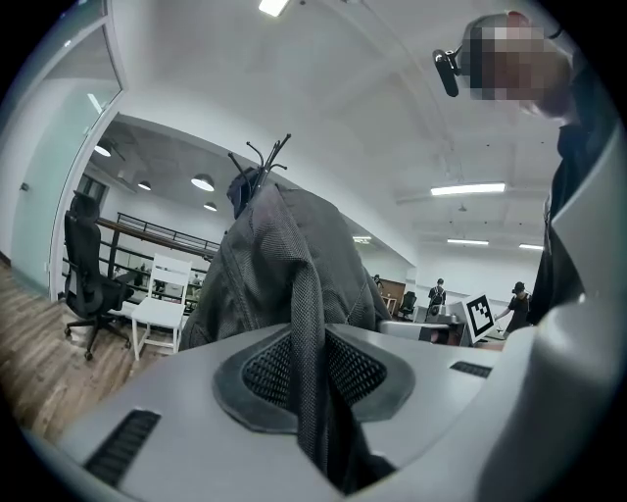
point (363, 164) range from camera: 2.85 metres.
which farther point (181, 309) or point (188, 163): Point (188, 163).
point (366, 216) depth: 2.99 metres.
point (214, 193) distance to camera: 4.68 metres.
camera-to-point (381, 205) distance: 3.32 metres.
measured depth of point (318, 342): 0.09 metres.
